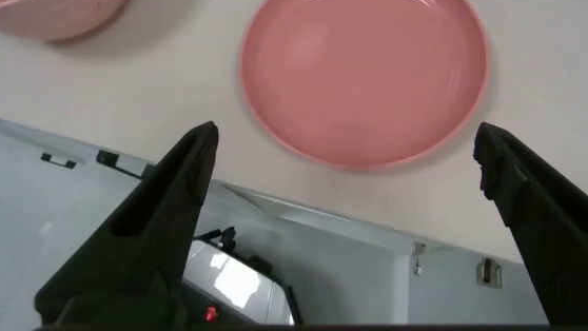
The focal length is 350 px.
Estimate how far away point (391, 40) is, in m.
0.26
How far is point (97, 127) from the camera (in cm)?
26.1
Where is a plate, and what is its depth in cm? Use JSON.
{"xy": [365, 57], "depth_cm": 26.0}
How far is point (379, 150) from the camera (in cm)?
23.0
